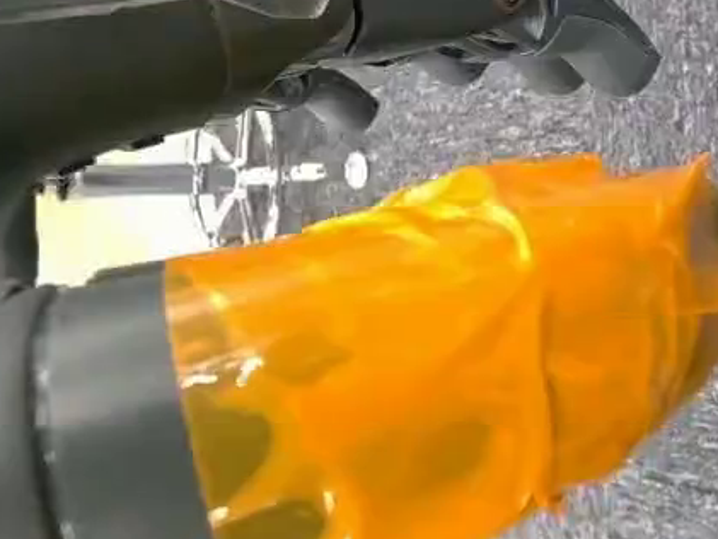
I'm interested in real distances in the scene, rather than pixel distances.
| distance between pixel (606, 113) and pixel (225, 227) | 68.2 centimeters |
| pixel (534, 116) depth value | 73.0 centimeters |
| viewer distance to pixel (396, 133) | 89.7 centimeters |
